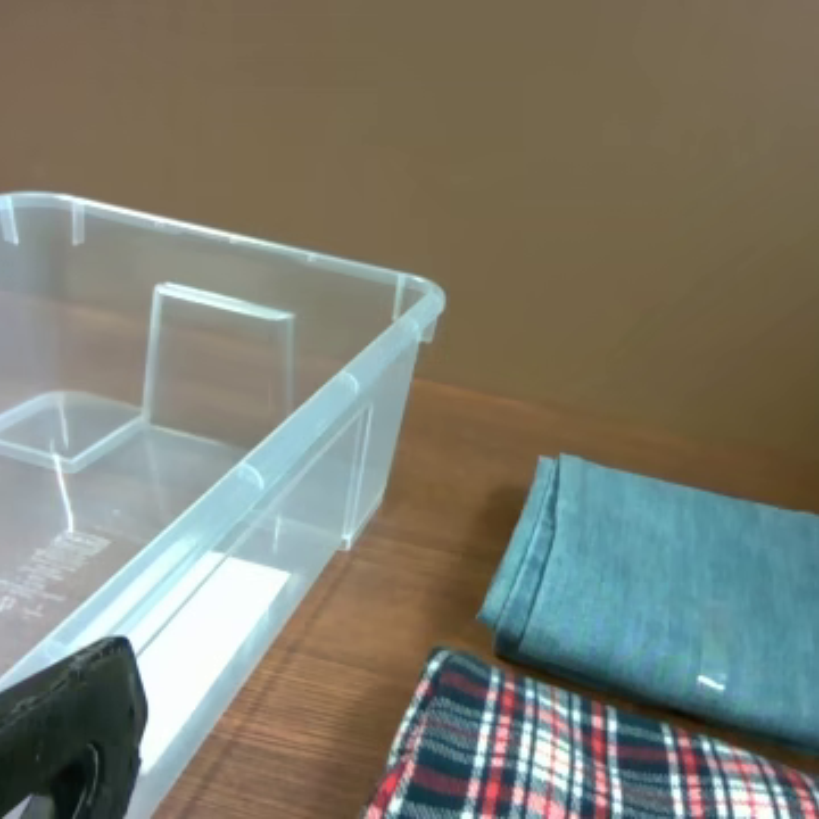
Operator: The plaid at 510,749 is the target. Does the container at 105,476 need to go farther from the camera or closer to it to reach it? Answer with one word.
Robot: closer
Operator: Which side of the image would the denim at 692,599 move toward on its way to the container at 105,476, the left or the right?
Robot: left
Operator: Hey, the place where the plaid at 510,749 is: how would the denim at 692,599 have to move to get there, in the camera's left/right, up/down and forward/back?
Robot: left: 0.091 meters, down: 0.027 meters, back: 0.106 meters
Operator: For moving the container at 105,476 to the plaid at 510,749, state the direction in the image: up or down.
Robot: down
